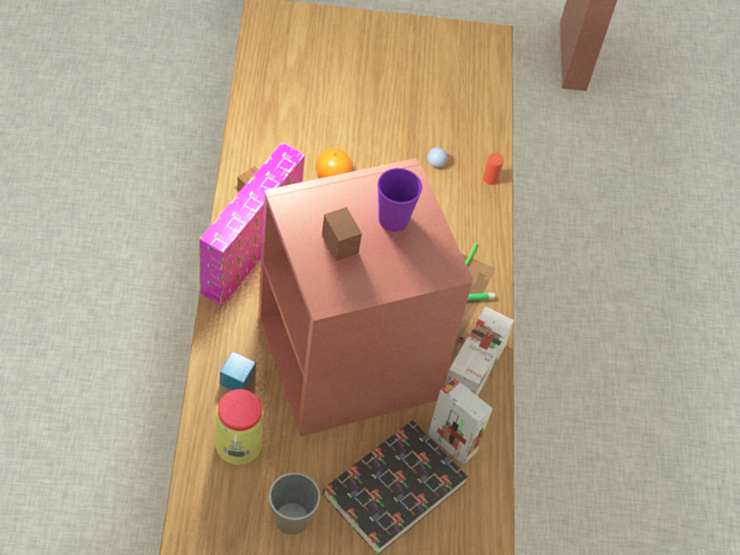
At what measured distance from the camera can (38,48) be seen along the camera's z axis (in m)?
3.872

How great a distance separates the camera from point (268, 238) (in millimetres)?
2412

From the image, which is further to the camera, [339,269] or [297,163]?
[297,163]

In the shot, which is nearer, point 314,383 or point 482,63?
point 314,383

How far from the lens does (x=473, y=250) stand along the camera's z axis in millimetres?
2781

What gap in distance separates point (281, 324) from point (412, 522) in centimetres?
47.4

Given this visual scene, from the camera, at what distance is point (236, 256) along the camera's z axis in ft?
8.463

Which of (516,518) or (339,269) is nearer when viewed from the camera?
(339,269)

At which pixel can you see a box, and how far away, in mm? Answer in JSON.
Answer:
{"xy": [243, 227], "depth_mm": 2538}

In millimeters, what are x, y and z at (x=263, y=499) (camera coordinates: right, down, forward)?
(-192, 398, 2435)

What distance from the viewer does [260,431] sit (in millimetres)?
2404

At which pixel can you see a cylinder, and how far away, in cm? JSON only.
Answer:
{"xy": [493, 169], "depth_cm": 284.5}

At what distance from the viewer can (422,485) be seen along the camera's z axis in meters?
2.449

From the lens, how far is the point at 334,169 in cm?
279.6

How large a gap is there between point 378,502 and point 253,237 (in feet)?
1.871

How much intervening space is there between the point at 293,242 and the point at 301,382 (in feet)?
1.294

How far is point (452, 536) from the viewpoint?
242.9 centimetres

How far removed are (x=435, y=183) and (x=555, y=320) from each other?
0.794 meters

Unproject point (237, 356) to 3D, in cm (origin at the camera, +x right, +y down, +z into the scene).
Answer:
(-24.9, 14.8, 253.6)
